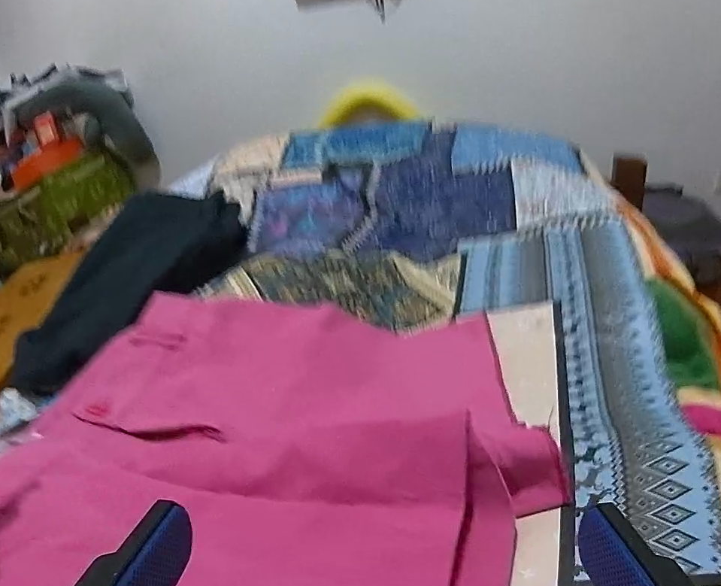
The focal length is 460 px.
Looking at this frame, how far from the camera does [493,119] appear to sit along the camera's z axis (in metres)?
1.399

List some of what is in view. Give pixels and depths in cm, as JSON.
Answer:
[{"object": "quilt", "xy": [607, 362], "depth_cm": 30.9}, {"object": "dark garment", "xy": [133, 287], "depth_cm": 44.0}, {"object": "pants", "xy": [261, 483], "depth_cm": 22.6}]

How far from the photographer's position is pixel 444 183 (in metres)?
0.624

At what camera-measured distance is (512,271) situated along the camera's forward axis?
445 millimetres

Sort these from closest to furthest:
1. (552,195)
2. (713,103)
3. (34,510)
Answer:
(34,510), (552,195), (713,103)

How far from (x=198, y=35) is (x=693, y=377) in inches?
66.51

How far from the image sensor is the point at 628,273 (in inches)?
14.73

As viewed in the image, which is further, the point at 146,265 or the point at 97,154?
the point at 97,154

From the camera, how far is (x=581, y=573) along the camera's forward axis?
0.164 m

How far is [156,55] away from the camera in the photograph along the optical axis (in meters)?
1.444

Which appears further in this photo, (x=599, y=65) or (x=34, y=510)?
(x=599, y=65)

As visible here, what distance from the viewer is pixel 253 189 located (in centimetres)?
74.9

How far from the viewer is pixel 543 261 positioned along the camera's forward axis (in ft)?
1.443

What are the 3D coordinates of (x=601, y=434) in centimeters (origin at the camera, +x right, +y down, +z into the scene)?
(13.9, 7.6, 23.2)

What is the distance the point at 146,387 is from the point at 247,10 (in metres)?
1.444

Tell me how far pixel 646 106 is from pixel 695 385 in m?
1.367

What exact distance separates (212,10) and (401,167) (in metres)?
1.168

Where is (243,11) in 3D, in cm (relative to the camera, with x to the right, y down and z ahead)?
(-39.1, -95.9, 132.0)
